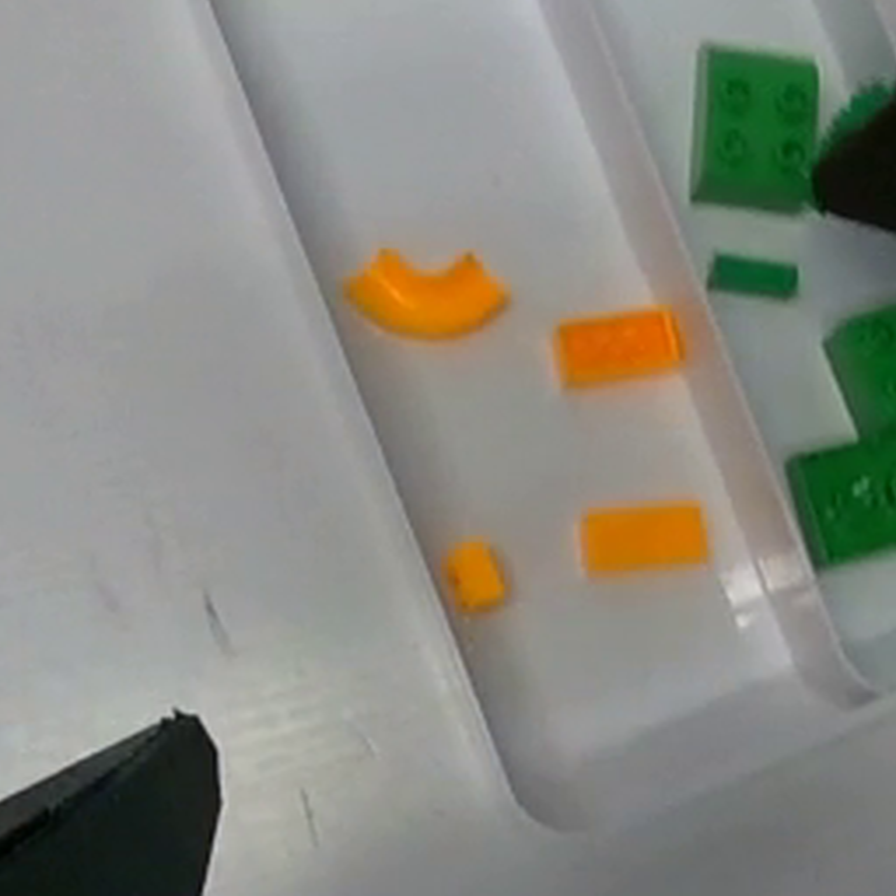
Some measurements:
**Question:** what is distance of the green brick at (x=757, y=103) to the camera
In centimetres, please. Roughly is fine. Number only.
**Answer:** 38

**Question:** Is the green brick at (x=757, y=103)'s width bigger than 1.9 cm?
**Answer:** yep

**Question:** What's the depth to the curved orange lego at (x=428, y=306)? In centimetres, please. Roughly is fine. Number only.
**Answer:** 36

